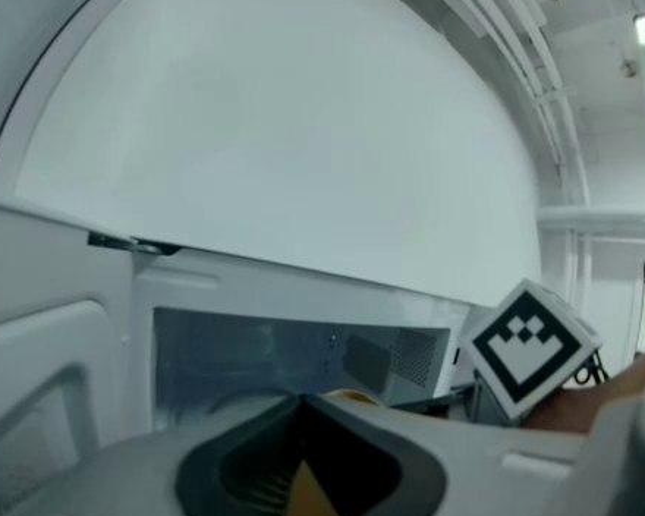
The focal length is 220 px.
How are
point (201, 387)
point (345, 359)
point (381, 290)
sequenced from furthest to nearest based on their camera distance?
1. point (345, 359)
2. point (201, 387)
3. point (381, 290)

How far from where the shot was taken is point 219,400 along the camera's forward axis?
10.97 inches

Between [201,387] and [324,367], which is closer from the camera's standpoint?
[201,387]

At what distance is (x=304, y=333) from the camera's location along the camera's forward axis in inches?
17.05

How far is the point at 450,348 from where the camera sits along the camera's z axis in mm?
253

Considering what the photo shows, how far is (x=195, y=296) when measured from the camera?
0.115m

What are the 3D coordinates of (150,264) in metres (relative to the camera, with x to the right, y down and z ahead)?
(-0.097, 0.001, 0.103)

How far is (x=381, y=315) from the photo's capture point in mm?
189

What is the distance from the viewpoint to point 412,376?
27.6 centimetres

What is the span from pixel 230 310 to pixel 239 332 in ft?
0.897

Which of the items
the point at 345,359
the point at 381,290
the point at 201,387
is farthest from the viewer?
the point at 345,359

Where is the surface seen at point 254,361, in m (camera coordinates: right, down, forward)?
(-0.125, 0.194, 0.372)

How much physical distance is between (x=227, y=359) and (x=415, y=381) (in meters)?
0.309

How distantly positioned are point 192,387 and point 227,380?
0.065m

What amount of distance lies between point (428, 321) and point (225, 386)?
1.090ft

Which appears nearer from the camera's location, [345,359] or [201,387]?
[201,387]

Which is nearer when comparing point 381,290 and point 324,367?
point 381,290

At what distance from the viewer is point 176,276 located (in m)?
0.111

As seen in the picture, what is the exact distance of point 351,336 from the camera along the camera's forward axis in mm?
406

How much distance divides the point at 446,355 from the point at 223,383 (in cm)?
34.9

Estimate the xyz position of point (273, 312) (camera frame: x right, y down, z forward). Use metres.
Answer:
(-0.032, 0.036, 0.138)

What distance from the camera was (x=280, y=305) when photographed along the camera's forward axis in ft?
0.463
